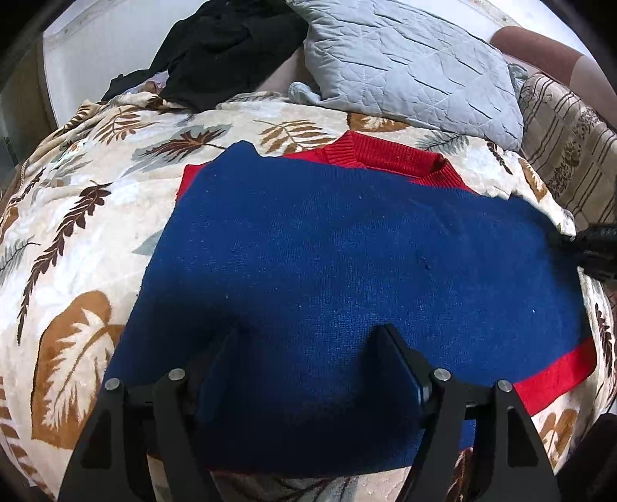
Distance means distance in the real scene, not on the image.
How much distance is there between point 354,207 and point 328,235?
3.8 centimetres

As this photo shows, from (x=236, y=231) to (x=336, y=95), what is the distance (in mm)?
319

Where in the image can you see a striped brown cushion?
(571, 135)

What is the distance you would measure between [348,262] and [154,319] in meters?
0.115

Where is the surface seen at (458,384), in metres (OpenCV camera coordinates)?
(0.054, 0.043, 0.064)

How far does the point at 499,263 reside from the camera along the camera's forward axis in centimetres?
14.0

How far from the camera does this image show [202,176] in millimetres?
171

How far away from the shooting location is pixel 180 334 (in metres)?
0.106

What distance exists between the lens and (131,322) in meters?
0.102

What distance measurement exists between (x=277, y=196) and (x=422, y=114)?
1.202 feet

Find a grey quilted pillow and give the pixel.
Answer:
(409, 66)

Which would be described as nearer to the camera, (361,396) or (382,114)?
(361,396)

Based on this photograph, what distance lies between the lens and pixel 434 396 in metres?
0.065

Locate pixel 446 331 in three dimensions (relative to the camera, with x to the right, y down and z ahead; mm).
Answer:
(78, 37, 112)

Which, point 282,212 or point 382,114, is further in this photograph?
point 382,114

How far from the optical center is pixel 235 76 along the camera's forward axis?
353 mm

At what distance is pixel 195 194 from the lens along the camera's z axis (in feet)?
0.521

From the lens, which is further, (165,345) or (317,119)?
(317,119)

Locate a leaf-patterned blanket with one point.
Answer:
[77,239]

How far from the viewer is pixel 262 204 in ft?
0.526
